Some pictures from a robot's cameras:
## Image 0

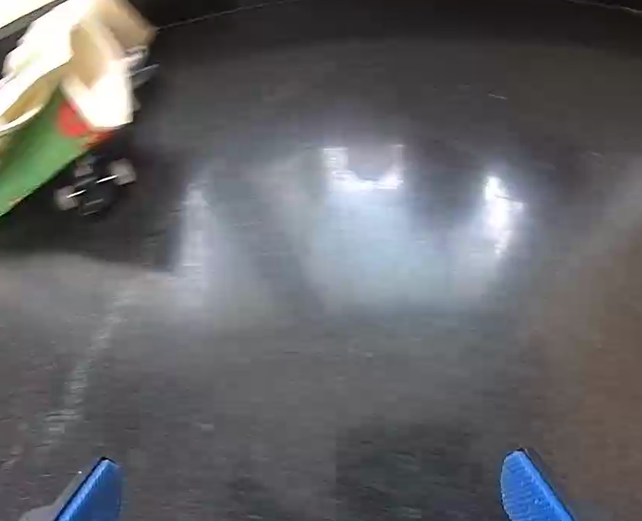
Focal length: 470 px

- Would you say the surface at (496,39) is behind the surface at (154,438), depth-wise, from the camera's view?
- Yes.
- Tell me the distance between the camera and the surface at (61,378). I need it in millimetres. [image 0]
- Estimated at 163 mm.
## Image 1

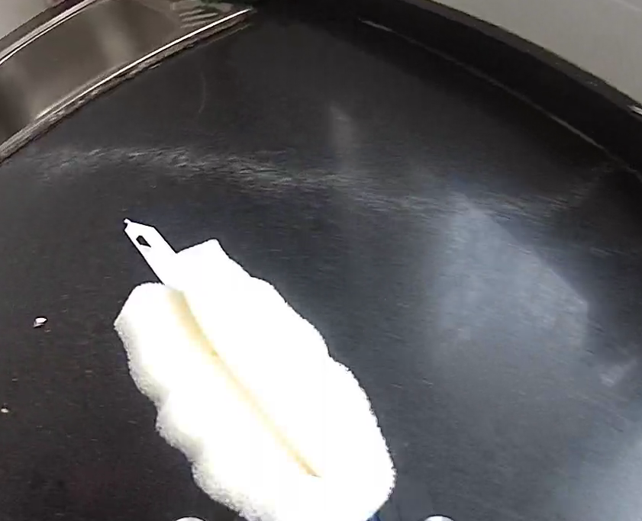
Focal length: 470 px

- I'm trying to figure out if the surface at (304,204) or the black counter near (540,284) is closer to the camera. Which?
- The black counter near (540,284).
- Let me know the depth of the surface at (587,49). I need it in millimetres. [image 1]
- It's roughly 250 mm from the lens.
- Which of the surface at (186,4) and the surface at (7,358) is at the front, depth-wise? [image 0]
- The nearer one is the surface at (7,358).
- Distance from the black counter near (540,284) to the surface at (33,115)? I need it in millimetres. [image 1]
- It comes to 893 mm.
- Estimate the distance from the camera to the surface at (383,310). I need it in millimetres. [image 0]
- 152 mm, roughly.
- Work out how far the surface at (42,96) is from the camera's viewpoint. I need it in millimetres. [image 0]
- Estimated at 155 mm.
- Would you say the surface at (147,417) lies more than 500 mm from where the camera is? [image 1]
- No.
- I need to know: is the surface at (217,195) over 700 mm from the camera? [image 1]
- No.
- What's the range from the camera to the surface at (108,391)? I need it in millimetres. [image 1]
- It's 216 mm away.
